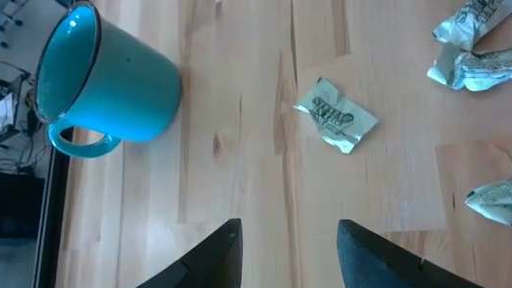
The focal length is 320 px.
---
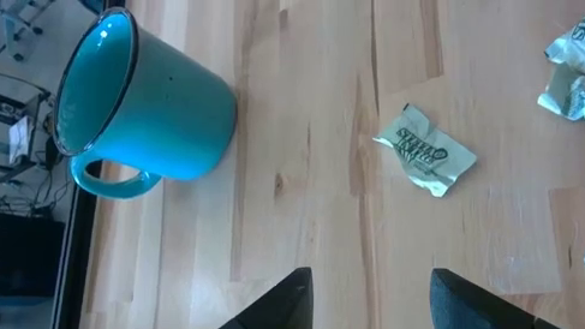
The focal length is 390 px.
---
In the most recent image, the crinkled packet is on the right.
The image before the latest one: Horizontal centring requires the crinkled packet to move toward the left.
